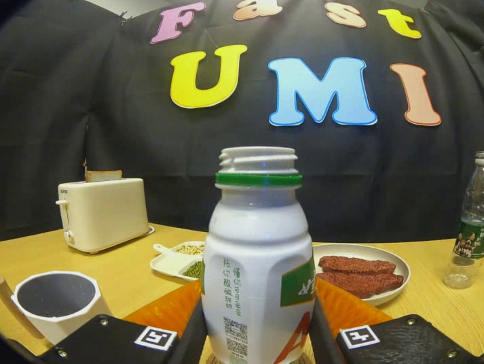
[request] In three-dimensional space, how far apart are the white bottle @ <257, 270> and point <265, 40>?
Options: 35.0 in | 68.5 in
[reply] 35.0 in
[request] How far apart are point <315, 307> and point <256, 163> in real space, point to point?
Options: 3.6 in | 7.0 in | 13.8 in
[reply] 3.6 in
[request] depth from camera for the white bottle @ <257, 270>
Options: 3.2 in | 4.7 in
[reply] 3.2 in
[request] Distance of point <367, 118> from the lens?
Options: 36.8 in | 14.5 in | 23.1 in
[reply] 23.1 in
